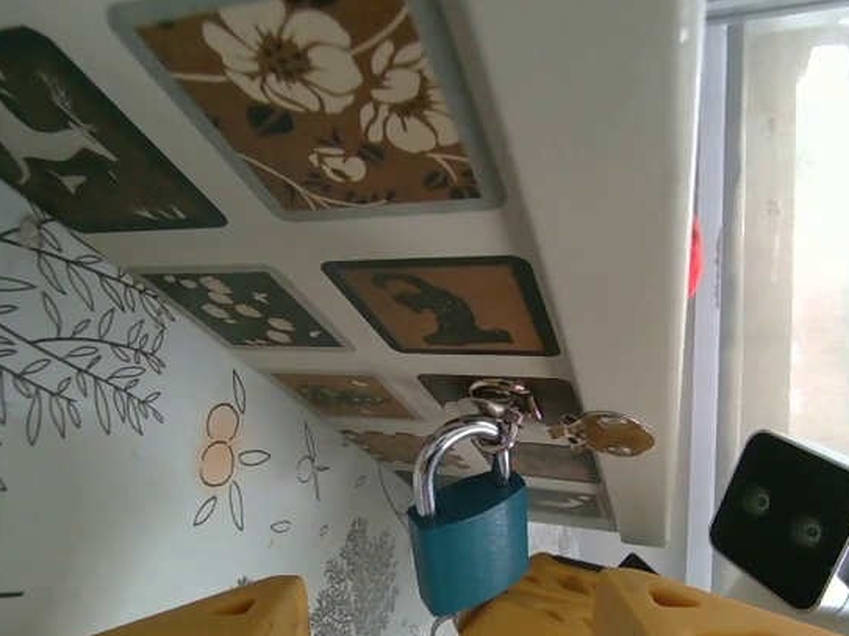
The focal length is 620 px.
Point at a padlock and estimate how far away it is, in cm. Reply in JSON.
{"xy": [468, 525], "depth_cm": 12.0}
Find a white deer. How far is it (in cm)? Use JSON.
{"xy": [24, 142], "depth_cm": 7.2}
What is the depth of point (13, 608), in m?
0.083
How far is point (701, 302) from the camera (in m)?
0.706
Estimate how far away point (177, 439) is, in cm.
11.0
